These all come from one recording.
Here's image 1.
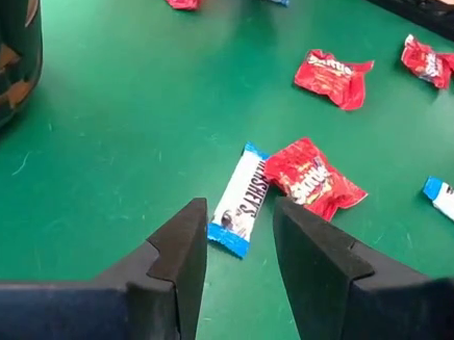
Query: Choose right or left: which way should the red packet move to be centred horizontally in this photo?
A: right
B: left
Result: B
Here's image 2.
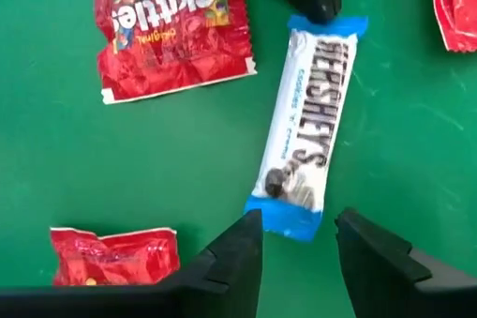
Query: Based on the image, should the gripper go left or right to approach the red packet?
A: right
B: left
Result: B
